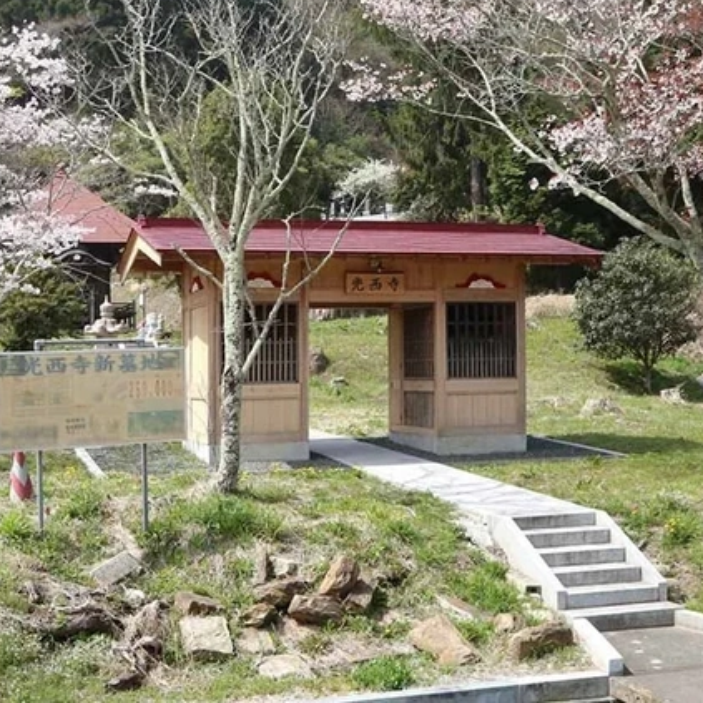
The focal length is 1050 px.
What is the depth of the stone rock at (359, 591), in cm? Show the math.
Edge pixels: (370, 577), (349, 611)
True size ≈ 31.7 cm
Size in pixels = √((370 - 349)² + (611 - 577)²) = 40 px
Depth = focal length × true size / size in pixels = 1050 × 31.7 / 40 = 832.1 cm
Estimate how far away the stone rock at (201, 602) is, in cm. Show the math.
Edge pixels: (173, 607), (224, 607)
True size ≈ 38.4 cm
Size in pixels = 224 - 173 = 51 px
Depth = focal length × true size / size in pixels = 1050 × 38.4 / 51 = 790.6 cm
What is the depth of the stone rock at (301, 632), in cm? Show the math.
Edge pixels: (280, 621), (317, 634)
True size ≈ 28.9 cm
Size in pixels = √((317 - 280)² + (634 - 621)²) = 39 px
Depth = focal length × true size / size in pixels = 1050 × 28.9 / 39 = 778.1 cm
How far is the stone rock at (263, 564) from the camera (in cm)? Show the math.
Edge pixels: (262, 543), (261, 584)
True size ≈ 33.0 cm
Size in pixels = √((262 - 261)² + (584 - 543)²) = 41 px
Depth = focal length × true size / size in pixels = 1050 × 33.0 / 41 = 845.1 cm
